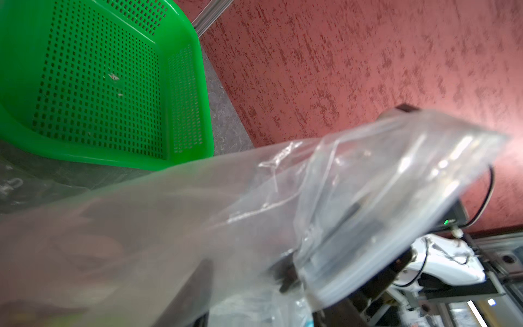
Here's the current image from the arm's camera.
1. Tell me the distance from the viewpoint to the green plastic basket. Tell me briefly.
345 mm, roughly.
